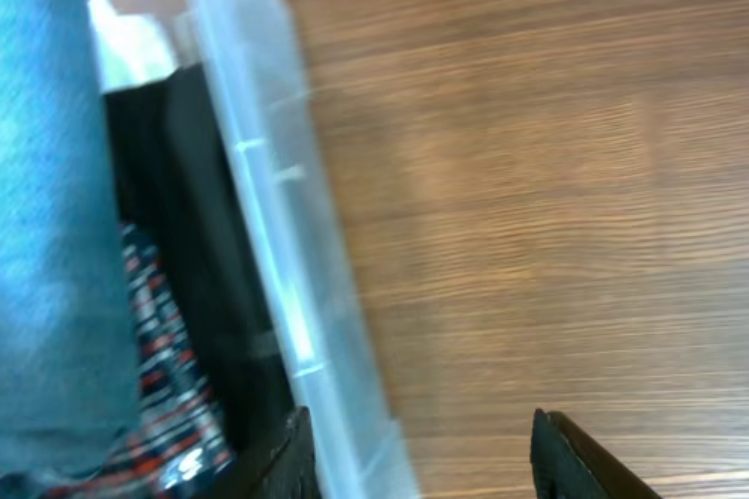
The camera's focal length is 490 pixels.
How far is the black garment at x=184, y=241 in front of your fingers, counting only the direction they point?
(A) 15.2 centimetres
(B) 31.3 centimetres
(C) 7.4 centimetres
(D) 64.3 centimetres
A

Sideways adjustment for the black garment at x=184, y=241?
(A) left 12.7 centimetres
(B) right 12.7 centimetres
A

